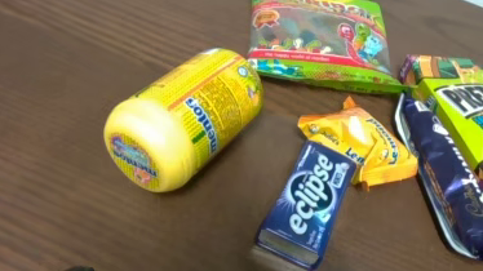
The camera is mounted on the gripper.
What does the container near column 171, row 127 measure across? A rough figure will do. Use a full sentence. Answer: The container near column 171, row 127 is approximately 5 centimeters in width.
I'm about to grab the blue packet near column 300, row 221. How wide is it? A rough figure will do. Use a full sentence. Answer: To fit around the blue packet near column 300, row 221, the fingers should spread 3 centimeters.
Calculate the distance from the container near column 171, row 127 to the blue packet near column 300, row 221. A rough figure will do. Use a full sentence. Answer: The container near column 171, row 127 and the blue packet near column 300, row 221 sit about 9 centimeters from each other.
What does the container near column 171, row 127 measure lengthwise? A rough figure will do. Use a full sentence. Answer: The longest side of the container near column 171, row 127 is approximately 10 centimeters.
